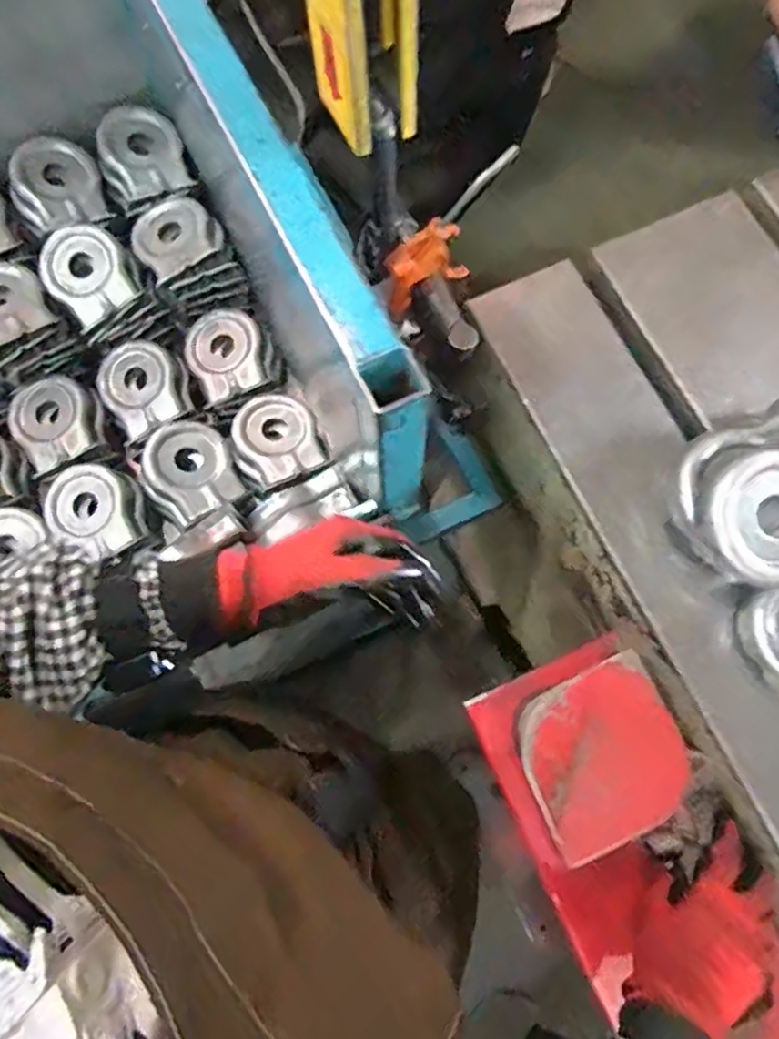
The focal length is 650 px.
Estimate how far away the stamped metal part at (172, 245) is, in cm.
77.9
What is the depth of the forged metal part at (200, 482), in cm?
77.3
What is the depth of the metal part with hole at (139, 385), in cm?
79.3
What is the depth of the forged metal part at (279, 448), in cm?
77.0
